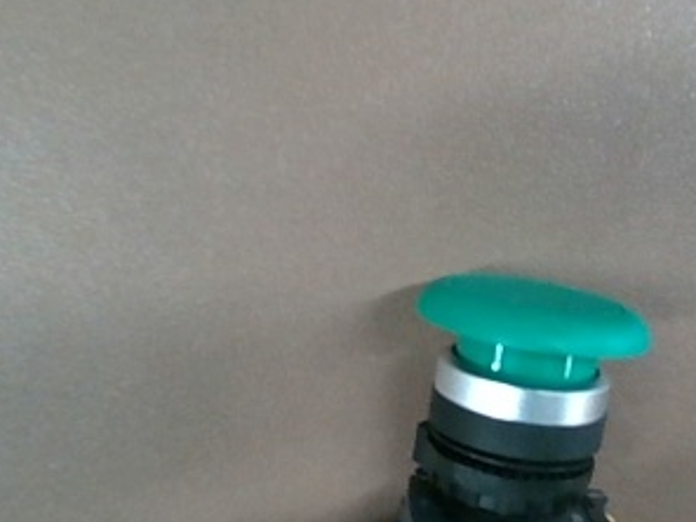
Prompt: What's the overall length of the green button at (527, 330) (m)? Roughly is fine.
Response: 0.04 metres.

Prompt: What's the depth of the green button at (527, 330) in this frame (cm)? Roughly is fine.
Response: 14 centimetres.

